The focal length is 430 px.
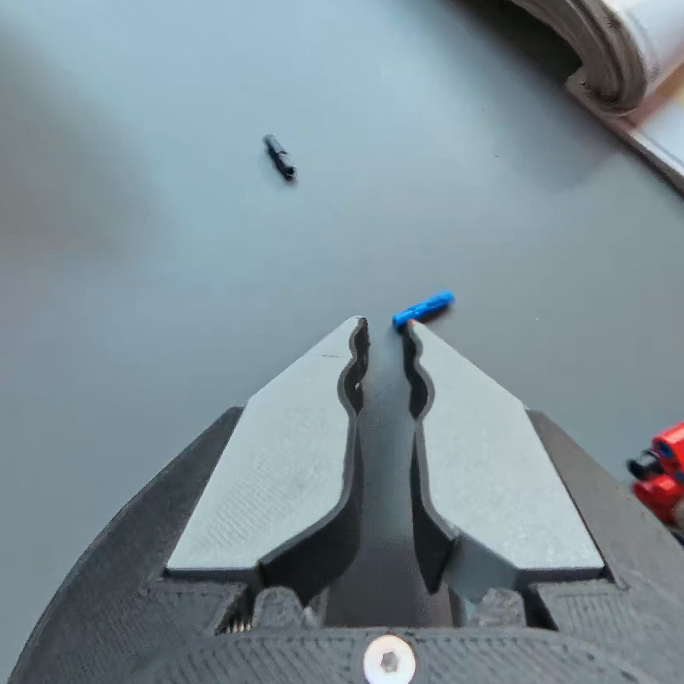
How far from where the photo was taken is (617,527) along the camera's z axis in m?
0.064

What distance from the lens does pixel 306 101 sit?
0.180m

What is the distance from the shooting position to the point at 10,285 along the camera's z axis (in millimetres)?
153

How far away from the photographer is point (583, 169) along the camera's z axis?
0.586 feet

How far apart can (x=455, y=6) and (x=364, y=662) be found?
24.7 cm

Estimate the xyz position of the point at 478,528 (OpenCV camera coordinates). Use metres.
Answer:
(0.022, 0.030, 0.066)

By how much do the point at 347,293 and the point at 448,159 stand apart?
0.073 metres

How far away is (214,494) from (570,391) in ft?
0.425

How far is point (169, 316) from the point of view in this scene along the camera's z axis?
0.153 meters

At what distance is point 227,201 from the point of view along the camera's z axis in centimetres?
16.6

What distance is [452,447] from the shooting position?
0.082 meters

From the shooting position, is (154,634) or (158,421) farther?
(158,421)

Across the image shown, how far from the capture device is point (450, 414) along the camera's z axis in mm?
91

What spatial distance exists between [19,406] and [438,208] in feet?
0.512

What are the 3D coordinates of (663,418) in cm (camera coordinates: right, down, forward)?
(12.1, 2.9, 14.8)

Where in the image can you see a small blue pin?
(423,308)
